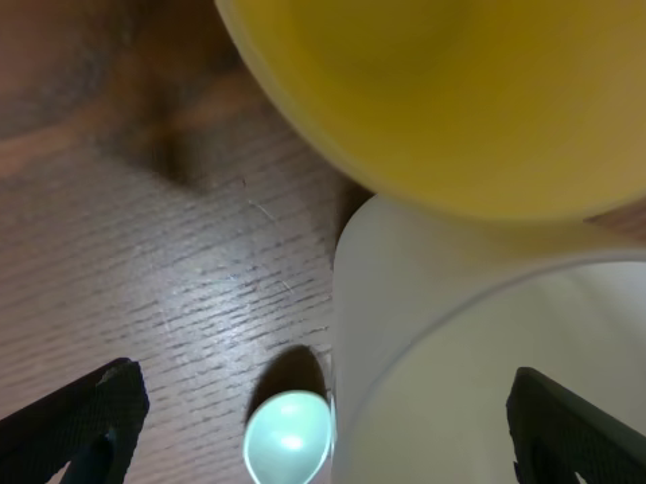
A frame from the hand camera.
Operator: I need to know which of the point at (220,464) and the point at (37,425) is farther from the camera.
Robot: The more distant is the point at (220,464).
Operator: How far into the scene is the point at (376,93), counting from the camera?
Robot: About 0.125 metres.
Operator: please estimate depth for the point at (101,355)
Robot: Maybe 0.151 metres.
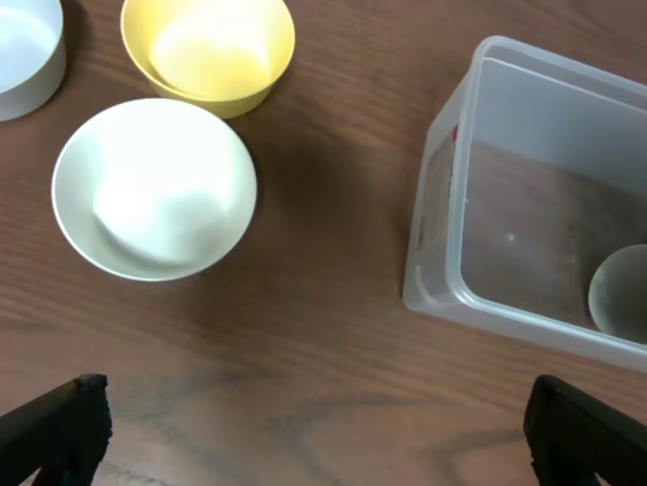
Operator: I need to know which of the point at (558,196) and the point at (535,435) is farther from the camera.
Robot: The more distant is the point at (558,196).
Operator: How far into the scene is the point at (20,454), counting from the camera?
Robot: About 0.070 metres.
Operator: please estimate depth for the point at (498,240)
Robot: Maybe 0.364 metres.
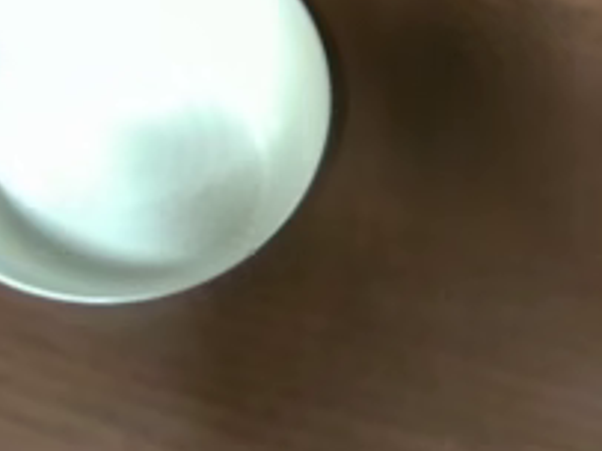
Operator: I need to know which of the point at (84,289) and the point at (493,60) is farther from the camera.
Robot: The more distant is the point at (493,60).
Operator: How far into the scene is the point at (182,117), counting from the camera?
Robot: About 0.322 metres.
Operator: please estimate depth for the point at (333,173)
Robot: Maybe 0.324 metres.
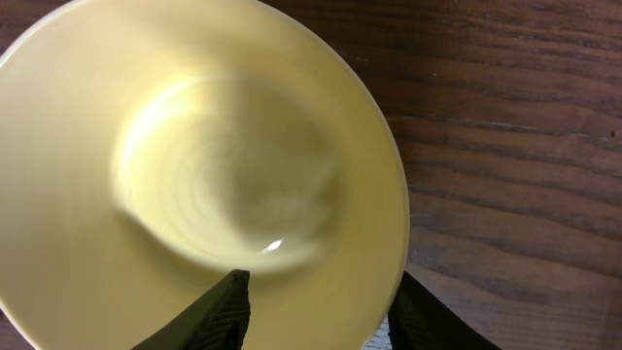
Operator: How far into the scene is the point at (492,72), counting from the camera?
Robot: About 0.119 metres.
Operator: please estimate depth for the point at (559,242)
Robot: Maybe 0.129 metres.
